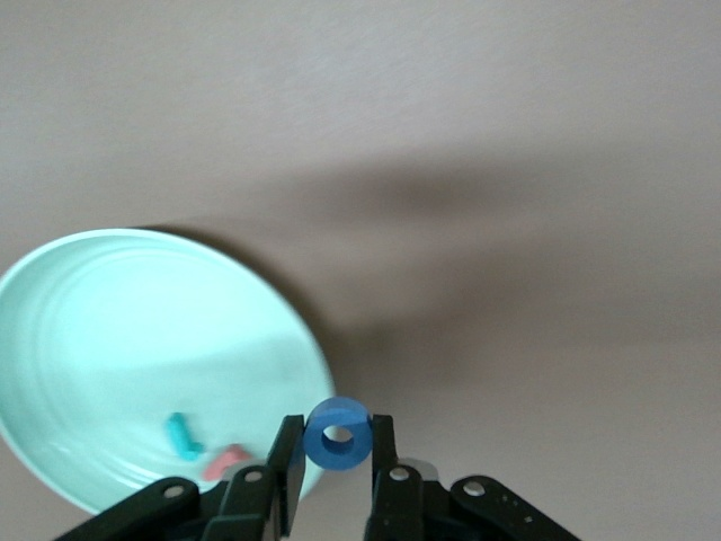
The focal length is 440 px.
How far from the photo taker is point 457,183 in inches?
8.48

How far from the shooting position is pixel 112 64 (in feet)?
0.679

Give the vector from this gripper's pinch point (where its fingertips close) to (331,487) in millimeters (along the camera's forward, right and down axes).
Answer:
(119, -11, 76)

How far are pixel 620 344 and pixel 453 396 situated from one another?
0.096m

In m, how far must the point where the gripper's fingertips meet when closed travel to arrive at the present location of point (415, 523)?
0.077

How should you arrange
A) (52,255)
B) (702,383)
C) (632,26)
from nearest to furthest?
1. (632,26)
2. (52,255)
3. (702,383)

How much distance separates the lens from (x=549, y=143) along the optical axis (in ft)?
0.678

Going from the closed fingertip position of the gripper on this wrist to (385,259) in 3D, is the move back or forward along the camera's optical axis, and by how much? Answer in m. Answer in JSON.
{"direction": "forward", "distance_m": 0.066}

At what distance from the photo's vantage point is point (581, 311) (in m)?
0.233

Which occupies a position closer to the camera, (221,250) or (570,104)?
(570,104)

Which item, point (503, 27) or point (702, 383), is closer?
point (503, 27)

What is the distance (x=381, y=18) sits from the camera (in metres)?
0.194

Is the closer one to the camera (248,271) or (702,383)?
(248,271)

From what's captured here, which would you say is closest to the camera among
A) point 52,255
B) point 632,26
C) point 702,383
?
point 632,26

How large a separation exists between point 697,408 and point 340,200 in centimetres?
23.5

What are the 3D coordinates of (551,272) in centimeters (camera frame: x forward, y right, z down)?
(22.7, 9.8, -0.2)

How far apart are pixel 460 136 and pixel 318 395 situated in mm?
154

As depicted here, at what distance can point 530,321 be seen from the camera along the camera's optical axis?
0.778 feet

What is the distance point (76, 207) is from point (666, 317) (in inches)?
12.66

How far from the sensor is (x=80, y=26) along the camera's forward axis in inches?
7.97

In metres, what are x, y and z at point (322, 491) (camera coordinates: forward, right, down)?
(0.285, -0.027, 0.142)

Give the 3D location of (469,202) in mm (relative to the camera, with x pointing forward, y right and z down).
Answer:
(218, 53, -37)

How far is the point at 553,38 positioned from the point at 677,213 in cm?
10.5

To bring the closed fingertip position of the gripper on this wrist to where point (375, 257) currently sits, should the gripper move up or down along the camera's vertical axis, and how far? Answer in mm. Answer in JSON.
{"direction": "up", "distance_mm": 72}

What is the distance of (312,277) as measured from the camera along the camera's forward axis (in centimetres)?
23.6

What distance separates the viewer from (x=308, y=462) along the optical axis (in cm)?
24.3

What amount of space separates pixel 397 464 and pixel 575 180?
0.163 metres
